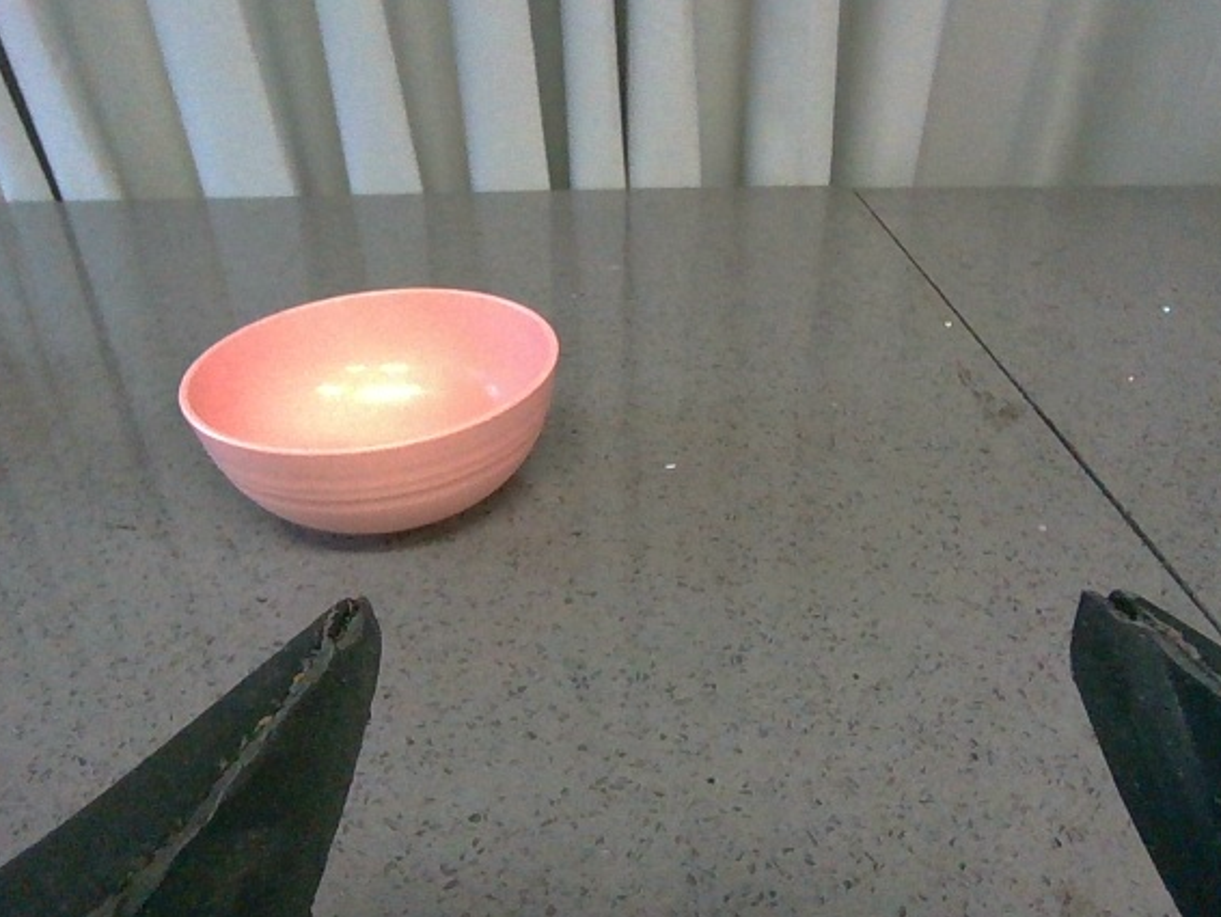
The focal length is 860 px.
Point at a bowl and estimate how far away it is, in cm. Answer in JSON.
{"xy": [372, 406], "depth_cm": 37.9}
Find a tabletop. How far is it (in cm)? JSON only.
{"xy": [1040, 413], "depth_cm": 39.4}
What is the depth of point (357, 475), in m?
0.270
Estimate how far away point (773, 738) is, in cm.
23.8
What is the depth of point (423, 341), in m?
0.382
